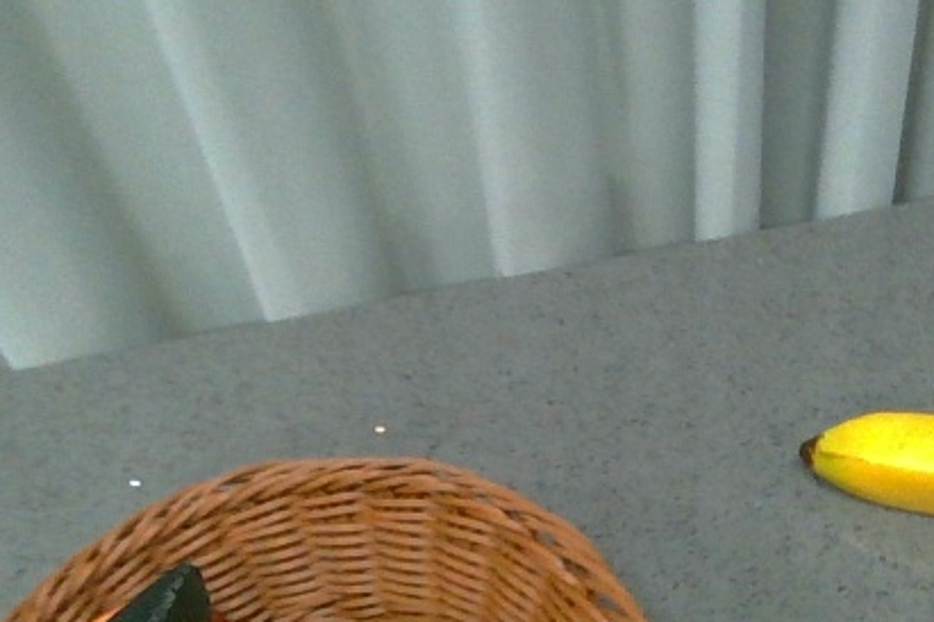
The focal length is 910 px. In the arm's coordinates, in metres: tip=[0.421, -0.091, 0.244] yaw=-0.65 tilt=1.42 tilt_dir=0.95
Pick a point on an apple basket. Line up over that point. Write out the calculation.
Apple basket: pixel (367, 573)
Spot straight below the gripper: below the image
Offset right in the image ≈ -0.081 m
Offset up in the image ≈ 0.161 m
Image right, in the arm's axes = (cos(yaw), sin(yaw)) = (cos(-0.65), sin(-0.65)) = (0.796, -0.605)
Image up, in the arm's axes = (-sin(yaw), cos(yaw)) = (0.605, 0.796)
Move = offset right · image right + offset up · image up = -0.081 · (0.796, -0.605) + 0.161 · (0.605, 0.796) = (0.033, 0.177) m
Target = tip + move = (0.421, -0.091) + (0.033, 0.177) = (0.454, 0.086) m
Length of the move = √(0.033² + 0.177²) = 0.180 m
Lined up before moving (within 0.02 m)? 0.180 ≥ 0.02, so no
